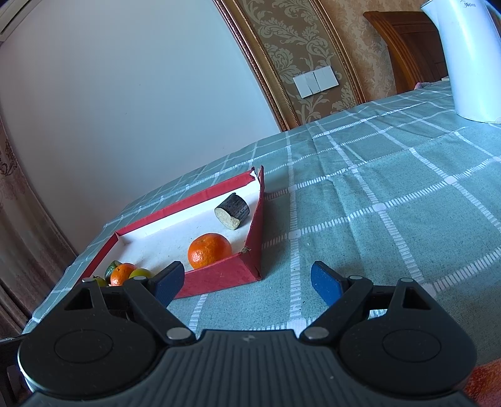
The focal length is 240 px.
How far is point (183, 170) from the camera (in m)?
0.952
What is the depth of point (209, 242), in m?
0.224
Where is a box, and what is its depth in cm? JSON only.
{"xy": [159, 239], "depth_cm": 37.1}
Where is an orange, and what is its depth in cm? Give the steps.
Location: (211, 248)
Opposite edges: (187, 257), (228, 240)
Apparent size = √((228 − 187)² + (257 − 240)²) = 44 px
Actual size ≈ 4.4 cm
Distance = focal length × actual size ÷ apparent size = 240 × 4.4 ÷ 44 = 24.0 cm
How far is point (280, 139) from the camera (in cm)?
59.0
